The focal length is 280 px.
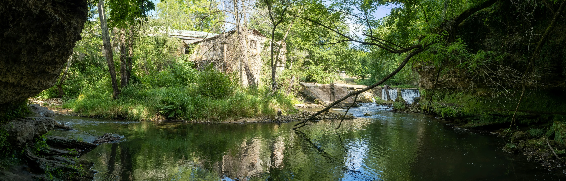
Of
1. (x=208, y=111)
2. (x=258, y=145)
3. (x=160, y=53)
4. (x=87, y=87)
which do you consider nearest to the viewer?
(x=258, y=145)

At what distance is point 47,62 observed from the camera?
3.60 metres

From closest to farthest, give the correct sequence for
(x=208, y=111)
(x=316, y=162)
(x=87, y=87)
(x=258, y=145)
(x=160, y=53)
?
1. (x=316, y=162)
2. (x=258, y=145)
3. (x=208, y=111)
4. (x=87, y=87)
5. (x=160, y=53)

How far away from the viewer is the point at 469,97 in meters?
11.5

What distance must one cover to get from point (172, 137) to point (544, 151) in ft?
34.8

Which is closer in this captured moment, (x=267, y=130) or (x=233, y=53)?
(x=267, y=130)

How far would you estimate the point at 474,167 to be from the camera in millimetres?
6387

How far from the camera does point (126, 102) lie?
547 inches

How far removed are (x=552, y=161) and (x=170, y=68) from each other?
2037 centimetres

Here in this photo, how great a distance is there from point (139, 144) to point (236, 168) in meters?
3.70

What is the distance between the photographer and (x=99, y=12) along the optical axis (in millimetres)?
13336

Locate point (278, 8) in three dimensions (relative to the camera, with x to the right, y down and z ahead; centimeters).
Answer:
(-23, -423, 1422)

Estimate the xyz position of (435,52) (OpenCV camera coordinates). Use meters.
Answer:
(4.15, -1.04, 7.51)

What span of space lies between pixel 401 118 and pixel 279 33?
847cm

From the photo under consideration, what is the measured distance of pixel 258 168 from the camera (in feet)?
20.2

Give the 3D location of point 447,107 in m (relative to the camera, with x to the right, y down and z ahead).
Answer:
(6.91, 0.72, 11.60)

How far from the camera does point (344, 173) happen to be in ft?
19.3

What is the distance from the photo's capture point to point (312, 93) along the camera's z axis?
22.7 metres

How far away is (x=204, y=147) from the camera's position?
26.2 feet

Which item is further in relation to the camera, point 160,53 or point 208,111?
point 160,53

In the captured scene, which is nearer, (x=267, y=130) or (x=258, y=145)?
(x=258, y=145)

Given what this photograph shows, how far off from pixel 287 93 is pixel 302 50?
3.62 metres

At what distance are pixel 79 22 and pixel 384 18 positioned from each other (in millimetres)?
9604
